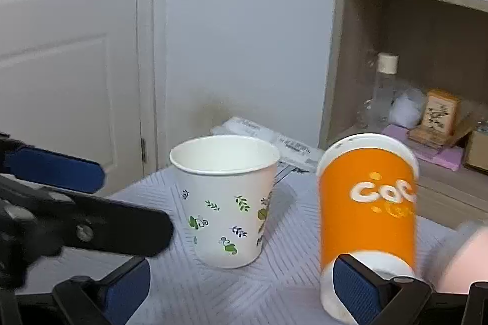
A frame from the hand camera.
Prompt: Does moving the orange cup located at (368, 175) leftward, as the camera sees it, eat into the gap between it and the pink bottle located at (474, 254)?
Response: No.

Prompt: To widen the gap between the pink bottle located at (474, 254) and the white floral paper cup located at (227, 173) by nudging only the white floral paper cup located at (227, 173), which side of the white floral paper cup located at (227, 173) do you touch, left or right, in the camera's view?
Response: Right.

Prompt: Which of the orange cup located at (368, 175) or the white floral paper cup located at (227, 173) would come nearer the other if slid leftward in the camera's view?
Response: The orange cup.

